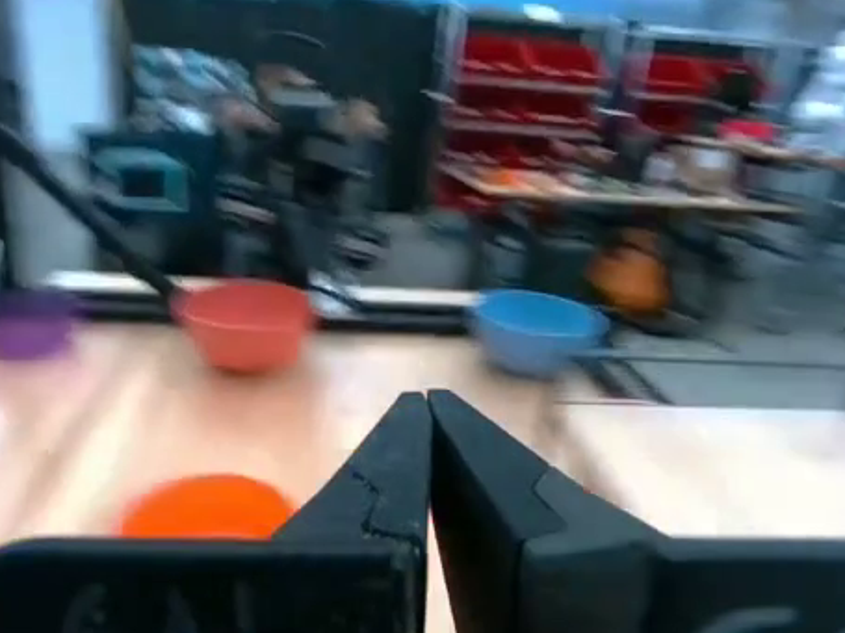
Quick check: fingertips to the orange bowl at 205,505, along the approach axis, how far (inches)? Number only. 9.7
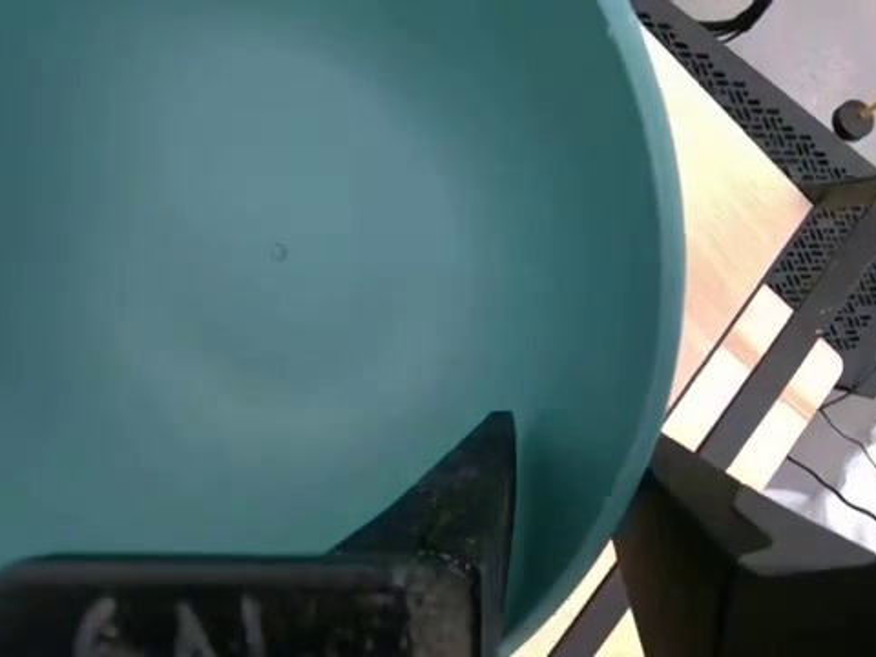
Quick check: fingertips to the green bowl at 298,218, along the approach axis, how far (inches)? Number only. 1.5
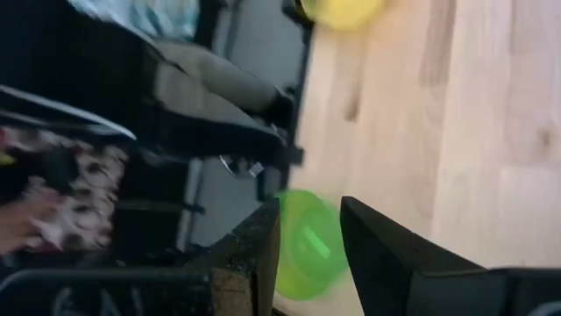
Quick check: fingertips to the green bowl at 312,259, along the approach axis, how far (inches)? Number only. 6.6
